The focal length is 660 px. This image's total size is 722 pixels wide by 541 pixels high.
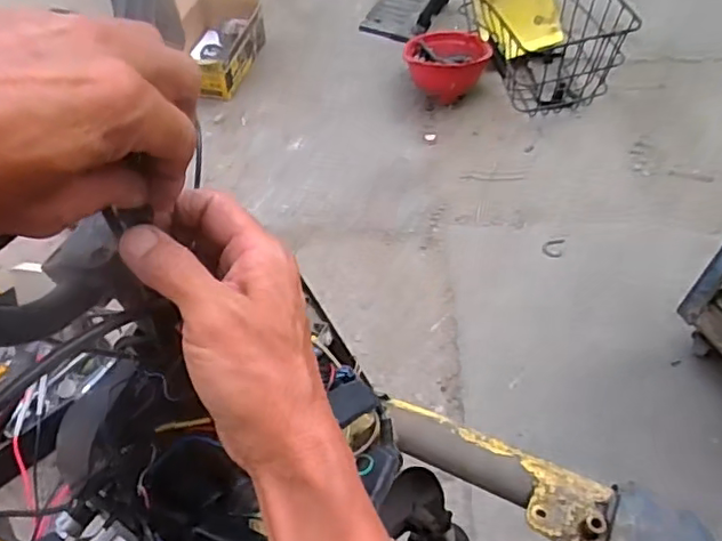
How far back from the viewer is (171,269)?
289 mm

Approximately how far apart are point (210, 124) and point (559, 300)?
3.043ft

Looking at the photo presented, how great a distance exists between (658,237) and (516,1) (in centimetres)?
72.2

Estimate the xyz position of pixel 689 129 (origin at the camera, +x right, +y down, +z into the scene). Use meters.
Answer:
(0.699, -0.303, 1.530)

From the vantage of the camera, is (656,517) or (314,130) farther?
(314,130)

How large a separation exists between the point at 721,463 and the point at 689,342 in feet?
0.69

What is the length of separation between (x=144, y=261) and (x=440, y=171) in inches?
52.21

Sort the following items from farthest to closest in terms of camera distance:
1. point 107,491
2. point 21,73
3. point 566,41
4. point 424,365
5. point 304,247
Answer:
1. point 566,41
2. point 304,247
3. point 424,365
4. point 107,491
5. point 21,73

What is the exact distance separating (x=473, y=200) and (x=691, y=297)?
50.4 centimetres

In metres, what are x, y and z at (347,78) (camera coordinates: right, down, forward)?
(-0.039, -0.505, 1.751)

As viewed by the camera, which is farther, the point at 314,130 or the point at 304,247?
the point at 314,130

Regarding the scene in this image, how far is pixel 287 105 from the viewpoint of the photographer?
5.591 ft

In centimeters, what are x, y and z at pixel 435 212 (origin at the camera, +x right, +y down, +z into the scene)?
(16.3, -12.9, 151.6)

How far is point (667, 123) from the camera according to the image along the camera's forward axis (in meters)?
1.58

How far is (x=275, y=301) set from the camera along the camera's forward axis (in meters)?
0.29

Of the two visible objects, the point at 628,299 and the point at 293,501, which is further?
the point at 628,299

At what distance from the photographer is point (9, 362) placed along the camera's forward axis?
2.640 feet

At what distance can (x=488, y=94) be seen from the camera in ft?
5.46

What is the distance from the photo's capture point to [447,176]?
156.2cm

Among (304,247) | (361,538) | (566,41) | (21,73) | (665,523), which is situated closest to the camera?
(21,73)

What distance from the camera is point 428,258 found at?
1437mm

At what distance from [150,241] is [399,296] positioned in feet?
3.55

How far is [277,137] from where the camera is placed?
1.65m
